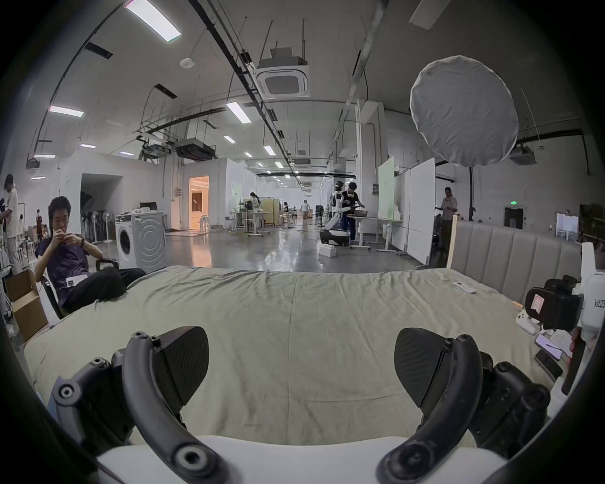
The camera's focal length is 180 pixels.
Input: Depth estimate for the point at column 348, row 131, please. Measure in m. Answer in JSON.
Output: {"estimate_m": 6.10}
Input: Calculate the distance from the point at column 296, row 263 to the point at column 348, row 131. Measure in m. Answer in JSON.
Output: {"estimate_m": 6.03}
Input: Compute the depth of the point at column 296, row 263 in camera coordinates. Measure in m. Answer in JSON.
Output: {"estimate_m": 2.93}
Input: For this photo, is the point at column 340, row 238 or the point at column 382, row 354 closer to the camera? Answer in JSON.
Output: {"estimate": "point at column 382, row 354"}
